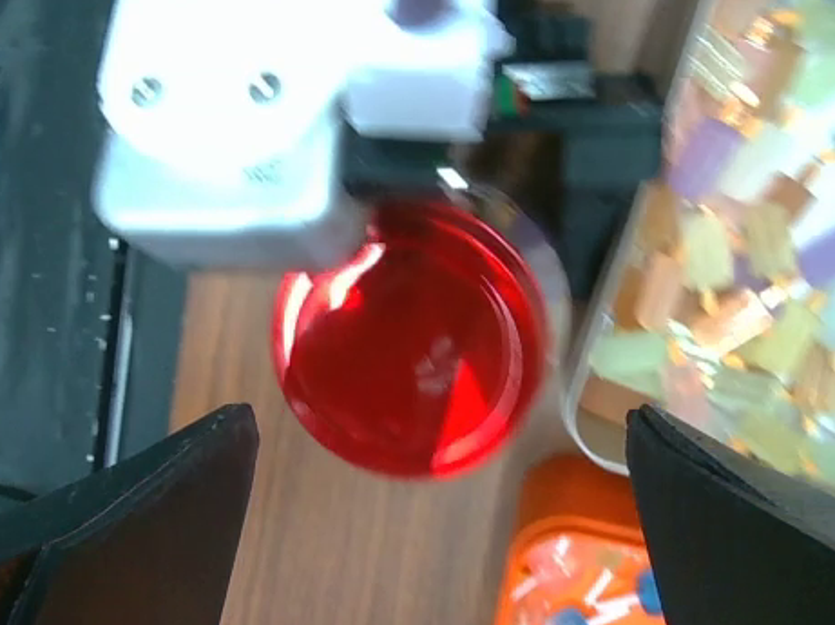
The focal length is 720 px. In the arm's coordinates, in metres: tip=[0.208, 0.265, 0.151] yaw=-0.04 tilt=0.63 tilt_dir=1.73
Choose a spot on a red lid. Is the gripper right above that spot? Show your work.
Red lid: at (412, 348)
Where the gripper would land: (443, 403)
Gap right in the image ≈ -0.008 m
Gap up in the image ≈ 0.013 m
Image right, in the arm's axes = (cos(yaw), sin(yaw)) = (cos(-0.04), sin(-0.04)) = (0.999, -0.040)
Image up, in the arm's axes = (-sin(yaw), cos(yaw)) = (0.040, 0.999)
Move = gap right × image right + gap up × image up = -0.008 × (0.999, -0.040) + 0.013 × (0.040, 0.999) = (-0.007, 0.013) m
Goal = tip + move = (0.208, 0.265) + (-0.007, 0.013) = (0.201, 0.278) m
Length of the move = √((-0.007)² + 0.013²) = 0.015 m
Lined up (within 0.02 m)? 0.015 < 0.02, so yes
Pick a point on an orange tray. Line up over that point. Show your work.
Orange tray: at (576, 502)
Where the gripper would land: (443, 403)
Gap right in the image ≈ 0.036 m
Gap up in the image ≈ -0.072 m
Image right, in the arm's axes = (cos(yaw), sin(yaw)) = (cos(-0.04), sin(-0.04)) = (0.999, -0.040)
Image up, in the arm's axes = (-sin(yaw), cos(yaw)) = (0.040, 0.999)
Move = gap right × image right + gap up × image up = 0.036 × (0.999, -0.040) + (-0.072) × (0.040, 0.999) = (0.033, -0.073) m
Goal = tip + move = (0.208, 0.265) + (0.033, -0.073) = (0.241, 0.192) m
Length of the move = √(0.033² + (-0.073)²) = 0.080 m
Lined up before moving (within 0.02 m)? 0.080 ≥ 0.02, so no
